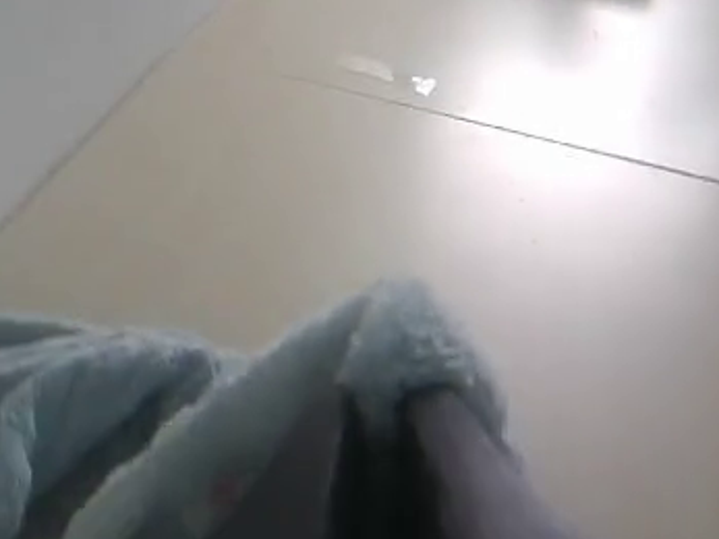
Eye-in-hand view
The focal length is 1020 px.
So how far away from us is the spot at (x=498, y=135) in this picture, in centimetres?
~76.7 cm
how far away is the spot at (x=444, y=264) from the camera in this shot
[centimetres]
~61.9 cm
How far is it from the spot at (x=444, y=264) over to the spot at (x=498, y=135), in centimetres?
~18.6 cm
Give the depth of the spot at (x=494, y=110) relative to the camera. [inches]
~31.4 in
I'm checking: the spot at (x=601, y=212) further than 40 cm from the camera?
yes
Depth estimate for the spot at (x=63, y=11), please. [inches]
~23.3 in
